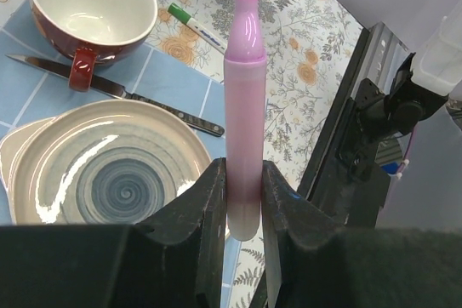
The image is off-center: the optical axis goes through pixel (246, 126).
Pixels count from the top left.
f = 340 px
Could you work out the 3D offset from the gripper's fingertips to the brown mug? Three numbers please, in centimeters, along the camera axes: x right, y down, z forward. [-16.4, -15.0, 20.9]
